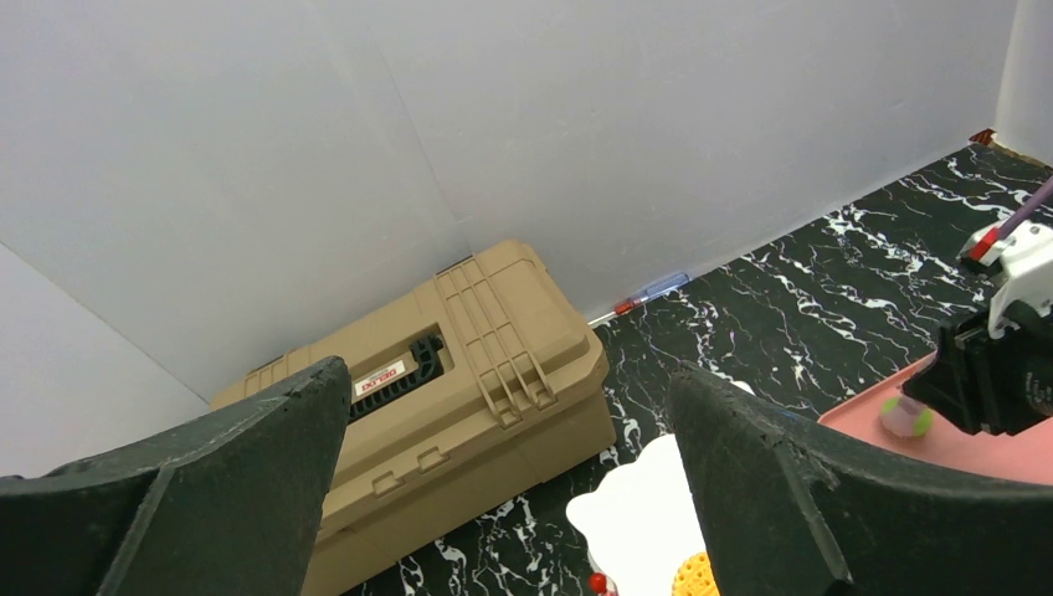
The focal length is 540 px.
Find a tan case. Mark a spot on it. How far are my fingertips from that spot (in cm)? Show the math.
Where the fingertips would meet: at (508, 367), depth ≈ 14.9 cm
Tan case: at (492, 428), depth ≈ 51.0 cm
Forward = object depth − fingertip depth = 51.0 − 14.9 = 36.1 cm
Right of the fingertips ≈ -2.1 cm
Down from the fingertips ≈ 10.1 cm
Distance = √(forward² + right² + down²) = √(36.1² + (-2.1)² + 10.1²) = 37.5 cm
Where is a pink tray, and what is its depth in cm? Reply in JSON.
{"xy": [1000, 456], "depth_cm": 50.6}
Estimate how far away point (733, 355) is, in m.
0.687
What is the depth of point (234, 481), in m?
0.088
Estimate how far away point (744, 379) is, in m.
0.660
